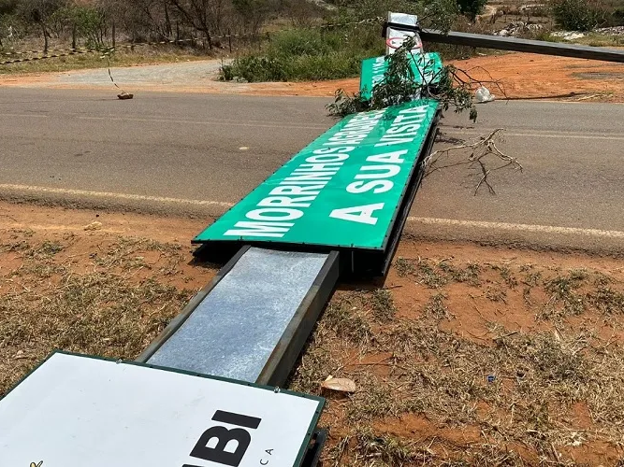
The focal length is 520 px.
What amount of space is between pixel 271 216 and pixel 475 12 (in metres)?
43.3

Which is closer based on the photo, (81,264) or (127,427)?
(127,427)

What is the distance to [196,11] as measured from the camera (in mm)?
33361

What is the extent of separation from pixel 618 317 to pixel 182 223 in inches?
157

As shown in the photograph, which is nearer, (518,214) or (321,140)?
(518,214)

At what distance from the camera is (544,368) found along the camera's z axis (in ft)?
10.1

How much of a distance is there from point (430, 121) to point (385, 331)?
484cm

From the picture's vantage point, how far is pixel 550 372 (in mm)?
3037

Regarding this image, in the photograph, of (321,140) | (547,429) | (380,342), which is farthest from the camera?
(321,140)

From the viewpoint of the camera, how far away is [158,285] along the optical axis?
4185 mm

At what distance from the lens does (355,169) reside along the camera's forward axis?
19.0 feet

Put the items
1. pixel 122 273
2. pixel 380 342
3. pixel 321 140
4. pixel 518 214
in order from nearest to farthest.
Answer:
pixel 380 342 → pixel 122 273 → pixel 518 214 → pixel 321 140

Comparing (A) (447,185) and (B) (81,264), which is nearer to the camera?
(B) (81,264)

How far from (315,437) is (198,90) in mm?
14321

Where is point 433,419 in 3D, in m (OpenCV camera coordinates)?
(0.65, 0.99, 2.77)

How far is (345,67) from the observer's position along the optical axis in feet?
56.2

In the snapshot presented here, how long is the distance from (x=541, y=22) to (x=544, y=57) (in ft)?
51.3

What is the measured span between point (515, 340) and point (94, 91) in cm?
1441

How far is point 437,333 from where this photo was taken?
11.3 feet

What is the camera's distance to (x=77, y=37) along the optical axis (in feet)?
97.9

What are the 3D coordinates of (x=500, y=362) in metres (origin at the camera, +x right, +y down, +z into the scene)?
(1.15, 0.79, 3.15)

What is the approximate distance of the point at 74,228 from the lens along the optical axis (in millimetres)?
5428

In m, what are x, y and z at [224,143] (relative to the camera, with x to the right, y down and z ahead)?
(-1.38, -1.44, 8.38)
